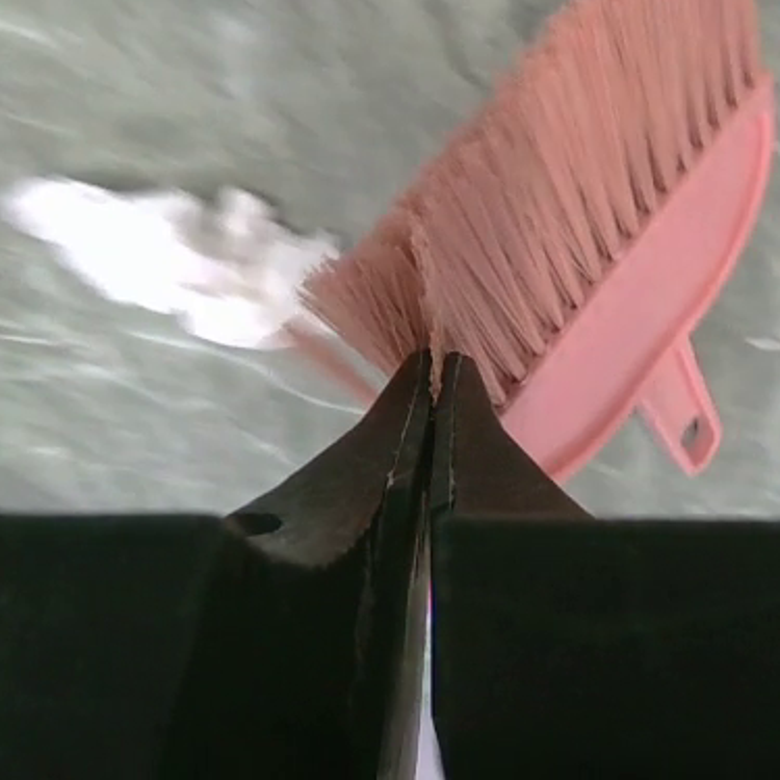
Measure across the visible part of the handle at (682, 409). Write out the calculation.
Actual size ≈ 2.2 cm
Edges: (647, 423), (709, 399)
Size in pixels = √((709 - 647)² + (423 - 399)²) = 66 px
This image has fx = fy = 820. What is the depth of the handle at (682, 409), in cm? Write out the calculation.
Depth = focal length × actual size / size in pixels = 820 × 2.2 / 66 = 27.3 cm
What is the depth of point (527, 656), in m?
0.032
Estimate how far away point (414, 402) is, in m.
0.118
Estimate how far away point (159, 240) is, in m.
0.218
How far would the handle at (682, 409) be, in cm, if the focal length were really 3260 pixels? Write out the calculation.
Depth = focal length × actual size / size in pixels = 3260 × 2.2 / 66 = 108.7 cm
